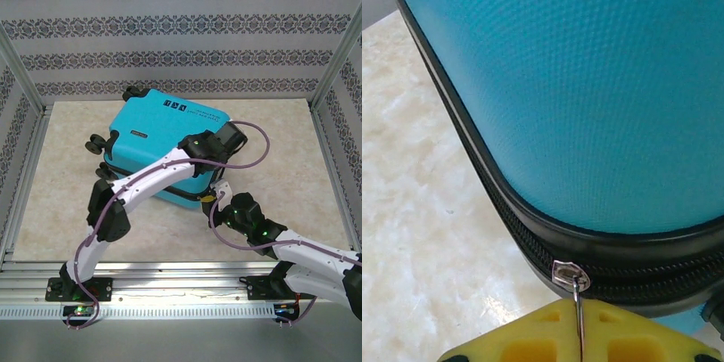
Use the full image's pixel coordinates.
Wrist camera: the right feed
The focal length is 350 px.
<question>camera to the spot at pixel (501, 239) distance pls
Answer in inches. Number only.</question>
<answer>10.2</answer>
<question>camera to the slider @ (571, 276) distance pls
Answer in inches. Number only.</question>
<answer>3.9</answer>
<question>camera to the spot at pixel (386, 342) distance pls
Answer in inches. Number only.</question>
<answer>9.1</answer>
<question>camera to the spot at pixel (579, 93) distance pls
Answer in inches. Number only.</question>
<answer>2.6</answer>
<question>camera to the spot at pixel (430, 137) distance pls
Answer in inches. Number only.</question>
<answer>14.1</answer>
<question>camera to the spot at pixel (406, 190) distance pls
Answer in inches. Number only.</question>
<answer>12.6</answer>
